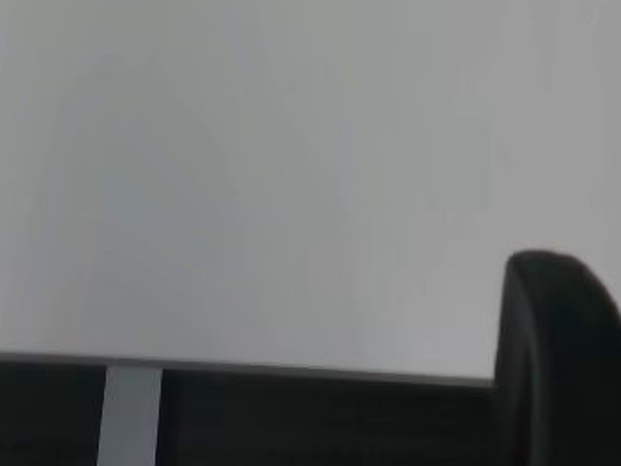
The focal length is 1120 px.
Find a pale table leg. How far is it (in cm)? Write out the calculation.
Pixel: (130, 421)
Opposite edges: (101, 433), (155, 437)
Apparent size = √((155 − 101)² + (437 − 433)²) = 54 px
Real size ≈ 5.7 cm
Distance = focal length × real size ÷ apparent size = 1120 × 5.7 ÷ 54 = 118.2 cm
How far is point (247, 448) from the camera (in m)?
1.16
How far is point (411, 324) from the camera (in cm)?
46.8
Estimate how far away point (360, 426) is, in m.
1.17
